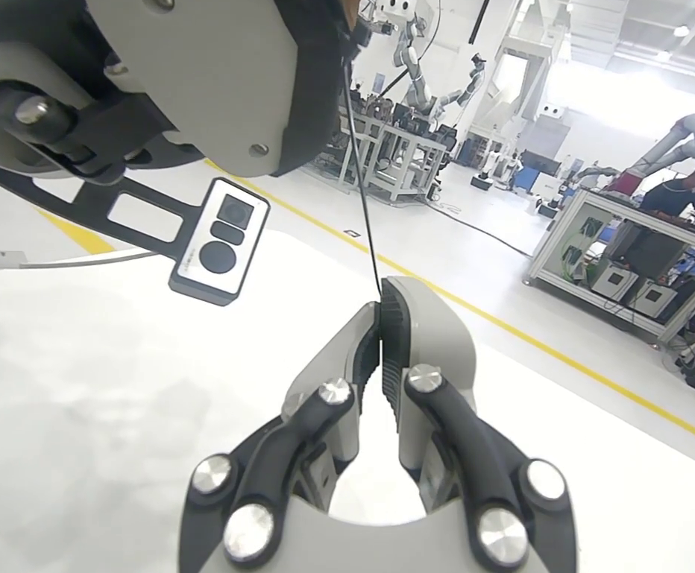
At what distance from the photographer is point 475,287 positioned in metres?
2.533

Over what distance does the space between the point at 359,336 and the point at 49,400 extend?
0.956 feet

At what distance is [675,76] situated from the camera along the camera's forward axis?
4741 millimetres

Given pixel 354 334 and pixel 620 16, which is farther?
pixel 620 16

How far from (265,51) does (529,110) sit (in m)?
7.046

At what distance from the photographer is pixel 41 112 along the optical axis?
92 millimetres

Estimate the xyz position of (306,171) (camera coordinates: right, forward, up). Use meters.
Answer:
(-0.468, 4.135, 1.383)

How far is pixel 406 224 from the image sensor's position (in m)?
3.469

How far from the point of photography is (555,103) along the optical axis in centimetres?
556.0

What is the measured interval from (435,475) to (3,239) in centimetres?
204.2

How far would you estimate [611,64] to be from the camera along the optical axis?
515.0 centimetres

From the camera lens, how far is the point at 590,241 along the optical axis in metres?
2.729

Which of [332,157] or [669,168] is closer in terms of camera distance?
[669,168]

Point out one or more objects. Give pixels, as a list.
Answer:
- zip tie [363, 176]

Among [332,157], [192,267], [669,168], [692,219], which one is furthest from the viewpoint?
[332,157]

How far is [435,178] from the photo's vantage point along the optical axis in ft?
15.534

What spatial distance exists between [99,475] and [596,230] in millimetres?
3441

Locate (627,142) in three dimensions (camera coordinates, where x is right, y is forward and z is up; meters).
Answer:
(4.533, 5.034, 2.312)
